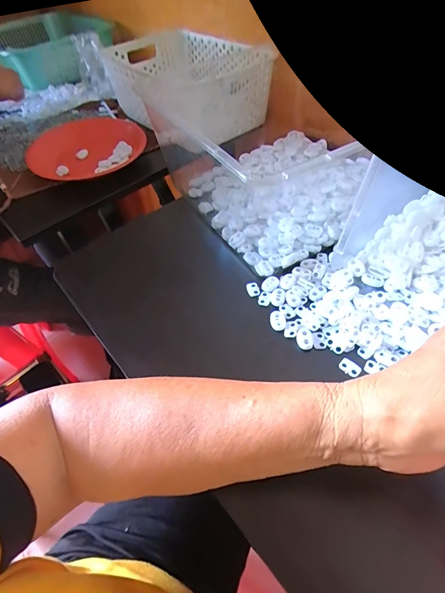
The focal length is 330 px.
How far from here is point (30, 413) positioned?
0.228 meters

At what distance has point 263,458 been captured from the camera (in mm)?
208

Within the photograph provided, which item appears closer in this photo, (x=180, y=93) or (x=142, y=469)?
(x=142, y=469)

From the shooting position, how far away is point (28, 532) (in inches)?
8.77

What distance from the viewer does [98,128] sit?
647mm

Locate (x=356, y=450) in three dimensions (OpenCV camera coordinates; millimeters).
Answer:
(78, 90, 192)

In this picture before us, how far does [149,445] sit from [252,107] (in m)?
0.591

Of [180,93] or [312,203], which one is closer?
[312,203]

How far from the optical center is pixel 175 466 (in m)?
0.213

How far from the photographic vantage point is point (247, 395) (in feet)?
0.713

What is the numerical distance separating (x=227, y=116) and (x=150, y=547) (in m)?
0.625

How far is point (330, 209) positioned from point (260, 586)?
2.259ft

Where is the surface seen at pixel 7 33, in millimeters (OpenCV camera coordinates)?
(-687, -840, 1047)

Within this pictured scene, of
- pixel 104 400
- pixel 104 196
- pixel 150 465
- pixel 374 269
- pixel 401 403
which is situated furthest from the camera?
pixel 104 196

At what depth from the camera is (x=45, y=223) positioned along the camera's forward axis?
462 millimetres

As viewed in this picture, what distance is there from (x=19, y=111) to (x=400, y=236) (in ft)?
3.096

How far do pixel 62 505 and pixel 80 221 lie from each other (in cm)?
41.6

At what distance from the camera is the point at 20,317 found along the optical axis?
2.305ft

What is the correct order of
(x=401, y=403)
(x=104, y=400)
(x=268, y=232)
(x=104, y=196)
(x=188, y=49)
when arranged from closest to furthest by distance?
1. (x=401, y=403)
2. (x=104, y=400)
3. (x=268, y=232)
4. (x=104, y=196)
5. (x=188, y=49)

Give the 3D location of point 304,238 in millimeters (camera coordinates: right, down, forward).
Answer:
(99, -71, 397)

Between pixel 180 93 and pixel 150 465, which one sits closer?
pixel 150 465

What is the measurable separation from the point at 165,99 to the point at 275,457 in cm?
82.9

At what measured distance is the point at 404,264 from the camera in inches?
13.02
